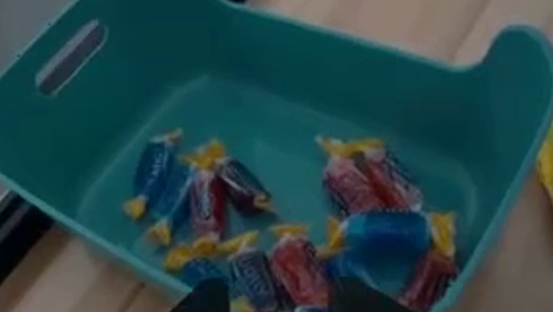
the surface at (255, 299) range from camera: 0.252 meters
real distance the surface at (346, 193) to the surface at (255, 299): 0.062 meters
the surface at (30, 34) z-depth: 1.786 meters
